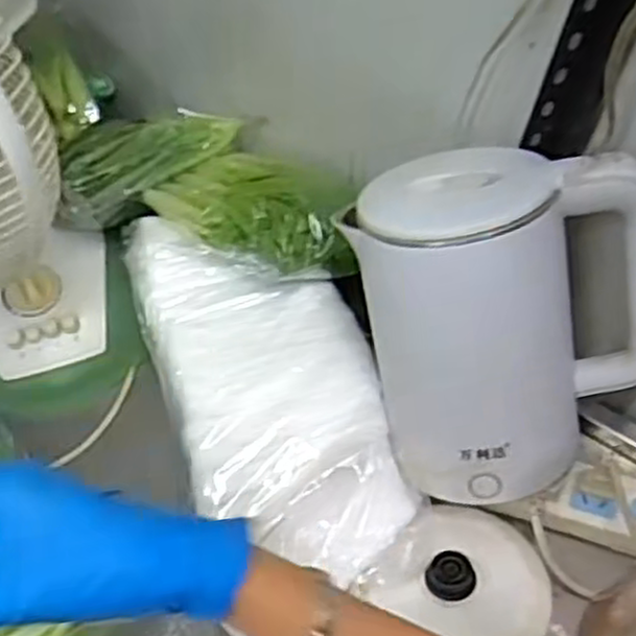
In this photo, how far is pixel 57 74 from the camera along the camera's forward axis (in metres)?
0.76

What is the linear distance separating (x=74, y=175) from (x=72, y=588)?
481 mm

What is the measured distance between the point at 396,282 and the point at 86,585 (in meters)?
0.31

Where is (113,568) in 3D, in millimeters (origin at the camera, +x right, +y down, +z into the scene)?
(-80, 98, 302)

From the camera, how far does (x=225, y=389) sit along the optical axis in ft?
2.12

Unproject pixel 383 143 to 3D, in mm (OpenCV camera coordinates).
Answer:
(54, -142, 691)

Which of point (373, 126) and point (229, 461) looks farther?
point (373, 126)

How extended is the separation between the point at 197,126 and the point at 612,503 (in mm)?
485

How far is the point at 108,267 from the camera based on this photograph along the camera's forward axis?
2.459 feet

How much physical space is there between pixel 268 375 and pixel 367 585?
0.605 feet

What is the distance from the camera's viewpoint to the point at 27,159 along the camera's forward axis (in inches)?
17.71

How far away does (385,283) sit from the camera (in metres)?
0.55

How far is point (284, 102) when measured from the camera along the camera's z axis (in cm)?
76.5

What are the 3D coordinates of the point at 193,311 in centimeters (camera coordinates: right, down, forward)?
(-10.7, -0.3, 69.0)

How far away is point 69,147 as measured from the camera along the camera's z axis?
72.7cm

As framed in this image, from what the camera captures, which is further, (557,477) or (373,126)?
(373,126)

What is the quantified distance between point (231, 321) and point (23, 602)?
40.6cm

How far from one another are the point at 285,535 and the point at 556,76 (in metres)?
0.36

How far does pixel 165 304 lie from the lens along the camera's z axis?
2.284 feet

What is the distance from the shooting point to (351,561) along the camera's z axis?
1.860 feet

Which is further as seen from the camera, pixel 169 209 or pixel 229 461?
pixel 169 209
